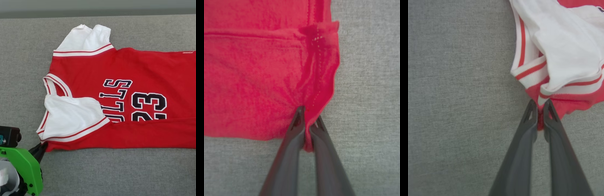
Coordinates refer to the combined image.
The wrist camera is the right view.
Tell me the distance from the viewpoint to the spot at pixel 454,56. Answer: 14.8 centimetres
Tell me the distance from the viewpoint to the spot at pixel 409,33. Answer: 15.1 centimetres
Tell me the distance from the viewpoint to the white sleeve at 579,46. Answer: 11.1 centimetres
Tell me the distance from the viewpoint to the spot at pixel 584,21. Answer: 13.2 centimetres
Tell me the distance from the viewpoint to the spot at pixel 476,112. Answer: 14.3 centimetres
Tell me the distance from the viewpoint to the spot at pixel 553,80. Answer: 8.9 centimetres
